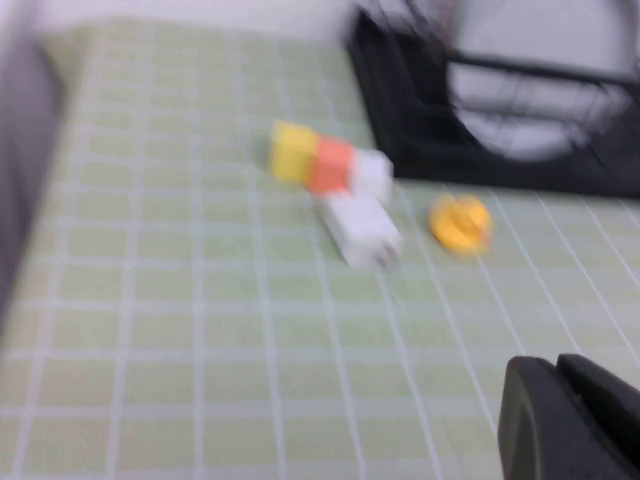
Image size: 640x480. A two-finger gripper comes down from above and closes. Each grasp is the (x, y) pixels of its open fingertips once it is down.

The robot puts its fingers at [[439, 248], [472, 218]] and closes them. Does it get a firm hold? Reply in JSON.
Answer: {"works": true}

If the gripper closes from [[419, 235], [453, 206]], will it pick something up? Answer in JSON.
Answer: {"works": false, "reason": "slips"}

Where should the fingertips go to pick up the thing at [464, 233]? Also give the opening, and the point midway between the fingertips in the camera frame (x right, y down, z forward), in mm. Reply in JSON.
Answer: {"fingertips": [[437, 202], [469, 257]], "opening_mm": 70, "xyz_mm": [120, -17, 530]}

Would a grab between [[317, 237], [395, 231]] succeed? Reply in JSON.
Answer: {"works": true}

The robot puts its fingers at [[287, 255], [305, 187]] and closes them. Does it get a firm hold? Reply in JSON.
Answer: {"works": false, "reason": "misses"}

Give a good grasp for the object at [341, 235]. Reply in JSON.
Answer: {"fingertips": [[309, 237], [409, 239]]}

